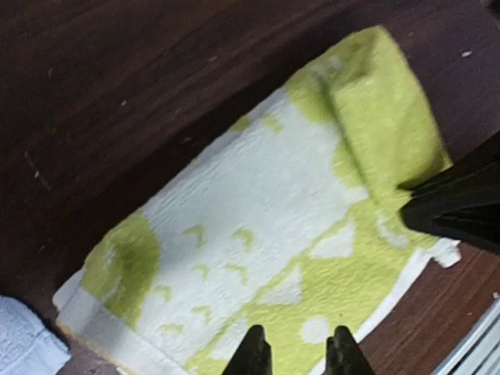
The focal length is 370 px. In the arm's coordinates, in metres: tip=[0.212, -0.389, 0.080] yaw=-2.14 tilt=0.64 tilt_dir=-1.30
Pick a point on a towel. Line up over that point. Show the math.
Towel: pixel (277, 232)
Where the gripper would land: (235, 282)
Offset right in the image ≈ 0.019 m
Offset up in the image ≈ 0.020 m
Image right, in the arm's axes = (cos(yaw), sin(yaw)) = (cos(-2.14), sin(-2.14)) = (-0.539, -0.842)
Image up, in the arm's axes = (-sin(yaw), cos(yaw)) = (0.842, -0.539)
Move = offset right * image right + offset up * image up = 0.019 * (-0.539, -0.842) + 0.020 * (0.842, -0.539) = (0.007, -0.027) m
Target = tip + move = (0.212, -0.389) + (0.007, -0.027) = (0.219, -0.416) m
Distance to move = sqrt(0.007^2 + (-0.027)^2) = 0.028 m
Lined up to begin with (within 0.02 m)? 0.028 >= 0.02, so no
